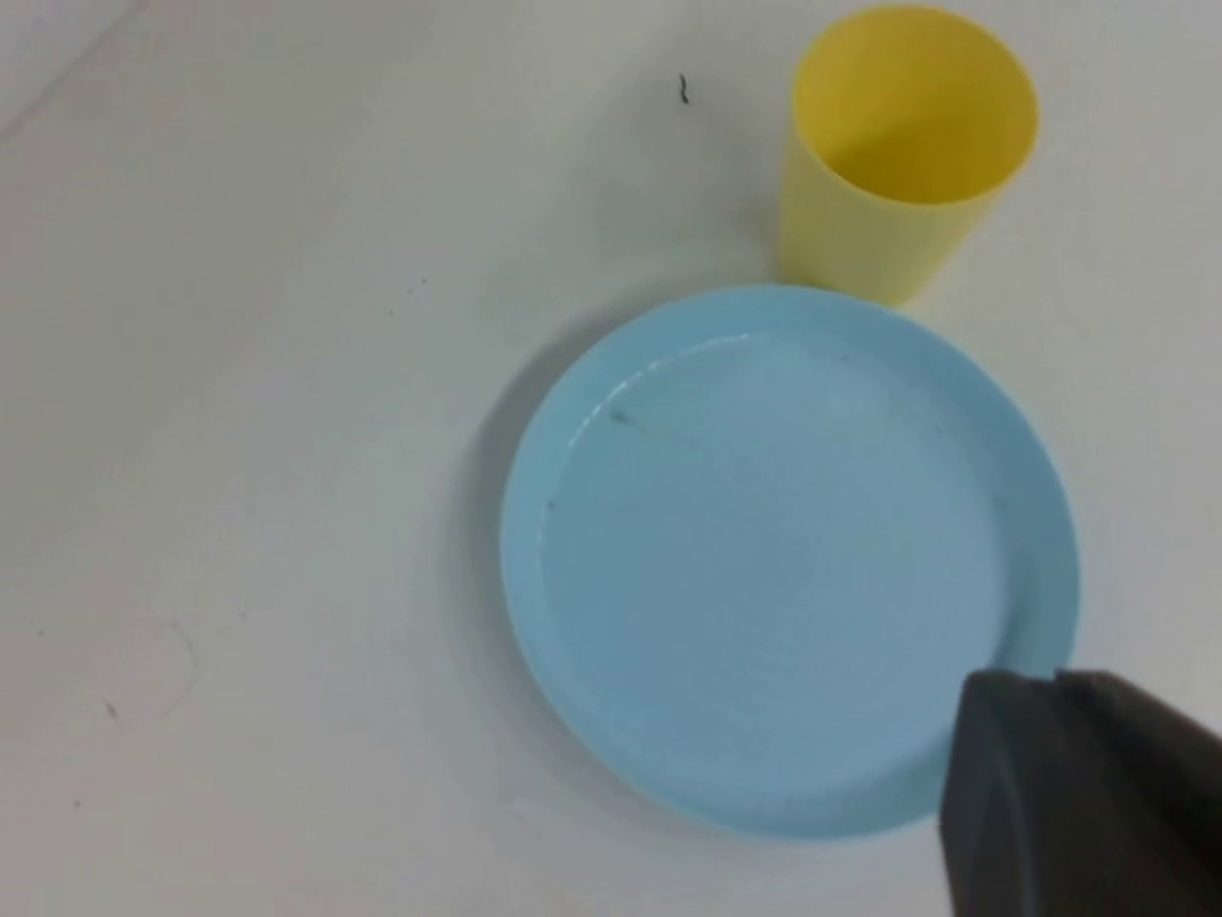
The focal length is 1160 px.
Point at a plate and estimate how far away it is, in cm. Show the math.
Position in the image: (783, 556)
Edge pixels: (604, 762), (957, 350)
Apparent size = √((957 − 604)² + (762 − 350)²) = 543 px
Real size ≈ 19.4 cm
Depth = focal length × real size ÷ apparent size = 1160 × 19.4 ÷ 543 = 41.4 cm
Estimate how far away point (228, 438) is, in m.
0.43
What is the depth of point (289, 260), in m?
0.46
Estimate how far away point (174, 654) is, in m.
0.39
